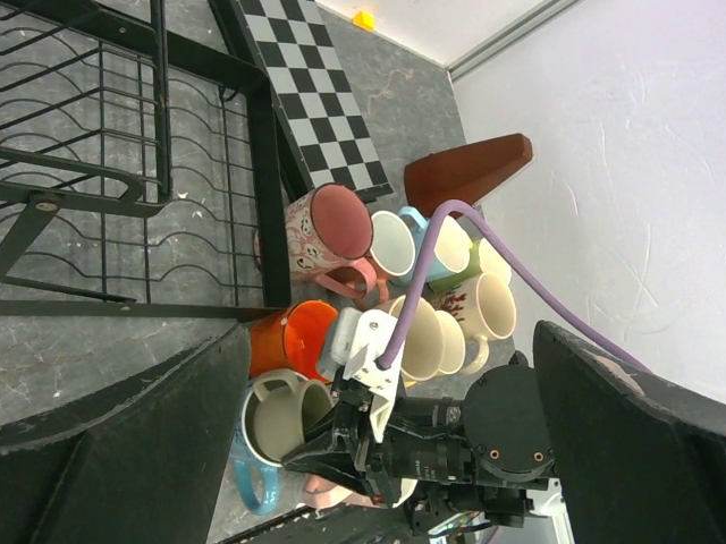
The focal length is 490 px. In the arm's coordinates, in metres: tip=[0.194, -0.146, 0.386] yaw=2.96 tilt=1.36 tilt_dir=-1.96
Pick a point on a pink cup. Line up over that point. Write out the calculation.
Pink cup: at (329, 229)
Where the gripper would land: (71, 426)
Offset right in the picture ≈ 0.165 m
Offset up in the picture ≈ 0.197 m
Picture right, in the arm's axes = (cos(yaw), sin(yaw)) = (cos(2.96), sin(2.96)) = (-0.984, 0.181)
Picture up, in the arm's axes = (-sin(yaw), cos(yaw)) = (-0.181, -0.984)
Move = offset right × picture right + offset up × picture up = 0.165 × (-0.984, 0.181) + 0.197 × (-0.181, -0.984) = (-0.198, -0.164) m
Goal = tip + move = (0.194, -0.146) + (-0.198, -0.164) = (-0.004, -0.310) m
Distance to move = √((-0.198)² + (-0.164)²) = 0.257 m
Lined up before moving (within 0.02 m)? 0.257 ≥ 0.02, so no
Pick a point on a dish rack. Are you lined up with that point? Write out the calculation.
Dish rack: at (95, 197)
Where the gripper would land: (71, 426)
Offset right in the picture ≈ -0.063 m, ignoring height (the point only appears right of the landing spot because of the viewpoint)
Offset up in the picture ≈ 0.080 m
Picture right, in the arm's axes = (cos(yaw), sin(yaw)) = (cos(2.96), sin(2.96)) = (-0.984, 0.181)
Picture up, in the arm's axes = (-sin(yaw), cos(yaw)) = (-0.181, -0.984)
Move = offset right × picture right + offset up × picture up = -0.063 × (-0.984, 0.181) + 0.080 × (-0.181, -0.984) = (0.048, -0.090) m
Goal = tip + move = (0.194, -0.146) + (0.048, -0.090) = (0.242, -0.236) m
Distance to move = √(0.048² + (-0.090)²) = 0.102 m
Lined up (within 0.02 m)? 0.102 ≥ 0.02, so no
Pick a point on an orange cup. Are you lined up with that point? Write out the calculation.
Orange cup: at (289, 333)
Where the gripper would land: (71, 426)
Offset right in the picture ≈ 0.155 m
Offset up in the picture ≈ 0.093 m
Picture right, in the arm's axes = (cos(yaw), sin(yaw)) = (cos(2.96), sin(2.96)) = (-0.984, 0.181)
Picture up, in the arm's axes = (-sin(yaw), cos(yaw)) = (-0.181, -0.984)
Move = offset right × picture right + offset up × picture up = 0.155 × (-0.984, 0.181) + 0.093 × (-0.181, -0.984) = (-0.169, -0.063) m
Goal = tip + move = (0.194, -0.146) + (-0.169, -0.063) = (0.025, -0.209) m
Distance to move = √((-0.169)² + (-0.063)²) = 0.180 m
Lined up (within 0.02 m)? 0.180 ≥ 0.02, so no
